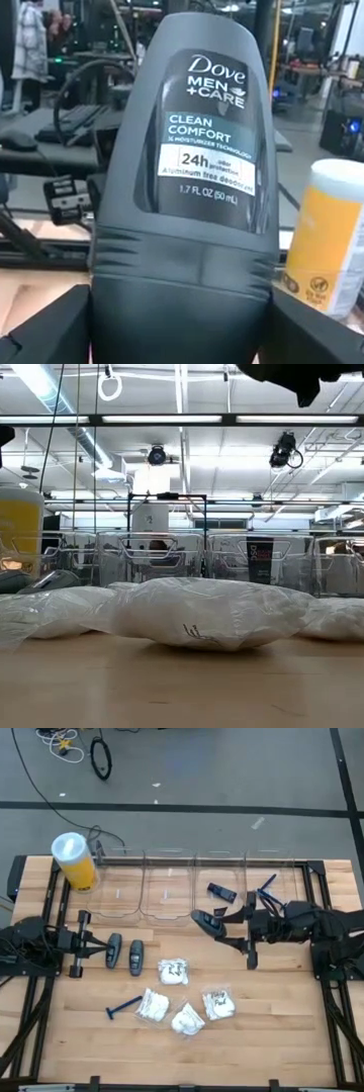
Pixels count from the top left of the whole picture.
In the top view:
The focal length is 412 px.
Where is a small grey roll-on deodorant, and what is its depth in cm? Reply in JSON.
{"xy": [182, 215], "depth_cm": 9.3}
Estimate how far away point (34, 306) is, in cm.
57.8
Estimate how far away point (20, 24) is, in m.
3.503
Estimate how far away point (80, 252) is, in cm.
67.9
